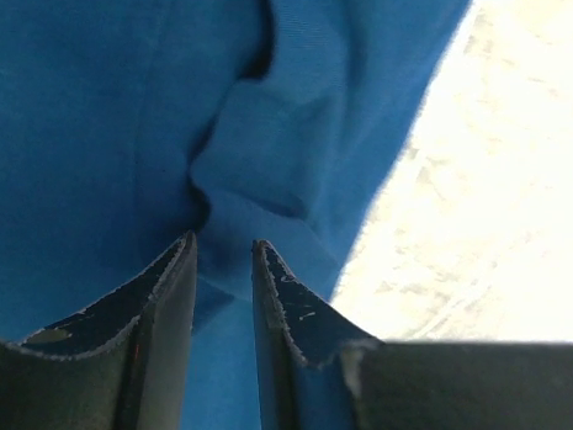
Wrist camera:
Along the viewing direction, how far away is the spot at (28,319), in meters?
0.142 meters

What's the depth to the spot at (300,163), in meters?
0.174 meters

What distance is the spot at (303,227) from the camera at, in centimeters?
19.2 centimeters

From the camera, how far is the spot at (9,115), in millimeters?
110 millimeters

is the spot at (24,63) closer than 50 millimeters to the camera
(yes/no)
No

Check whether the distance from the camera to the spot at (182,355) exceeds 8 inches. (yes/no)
No

